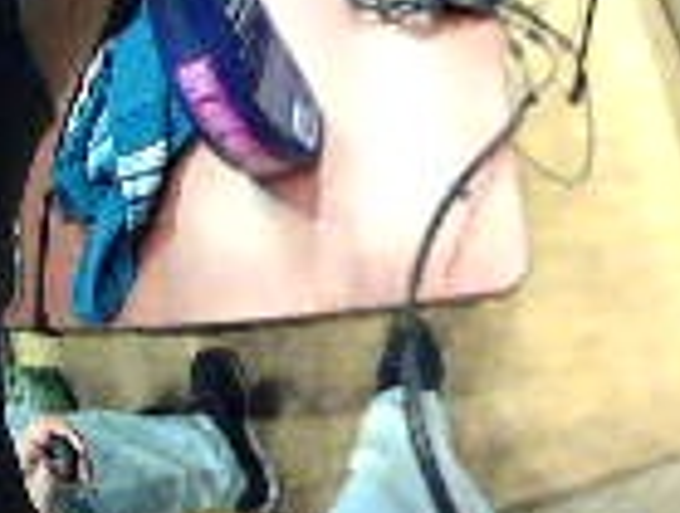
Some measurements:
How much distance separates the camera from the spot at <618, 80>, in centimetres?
80.4 cm
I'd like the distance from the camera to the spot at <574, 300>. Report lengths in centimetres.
76.1 cm
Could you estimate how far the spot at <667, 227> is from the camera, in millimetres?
706 mm
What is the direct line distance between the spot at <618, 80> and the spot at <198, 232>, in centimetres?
104.0 cm
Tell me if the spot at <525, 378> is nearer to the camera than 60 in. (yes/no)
yes
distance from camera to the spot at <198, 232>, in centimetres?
46.0 cm
